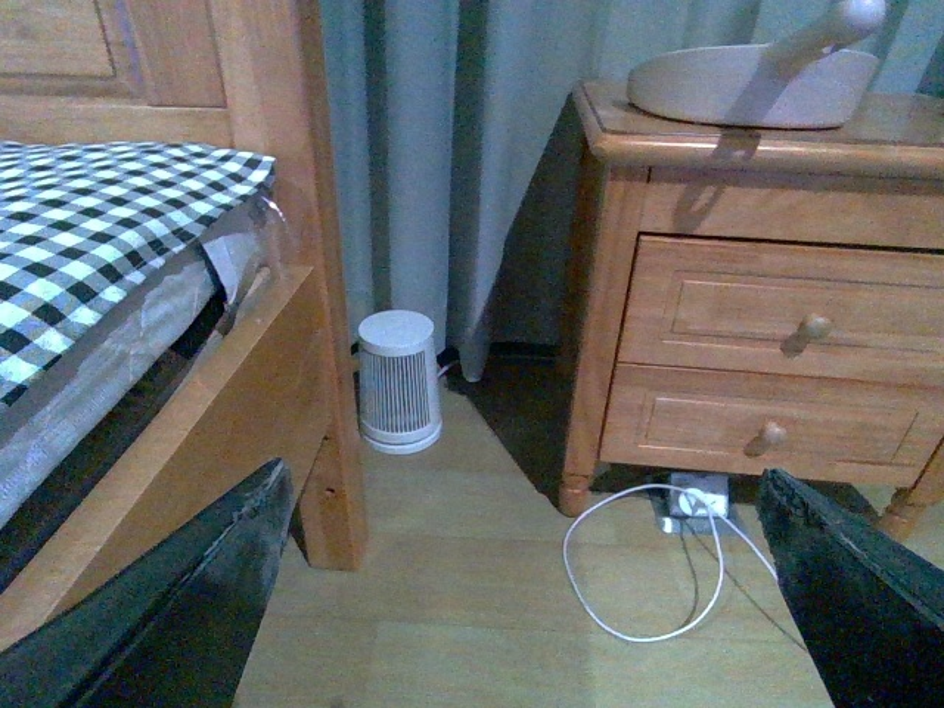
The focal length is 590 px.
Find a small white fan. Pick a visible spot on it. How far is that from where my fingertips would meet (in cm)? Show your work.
Where the fingertips would meet: pixel (523, 486), depth ~ 10.2 cm
Small white fan: pixel (398, 382), depth ~ 84.8 cm
Forward = object depth - fingertip depth = 84.8 - 10.2 = 74.6 cm
Right of the fingertips ~ -11.3 cm
Down from the fingertips ~ 0.8 cm
Distance = sqrt(forward**2 + right**2 + down**2) = sqrt(74.6**2 + (-11.3)**2 + 0.8**2) = 75.5 cm
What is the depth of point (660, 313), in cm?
60.8
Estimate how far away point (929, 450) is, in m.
0.658
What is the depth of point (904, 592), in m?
0.072
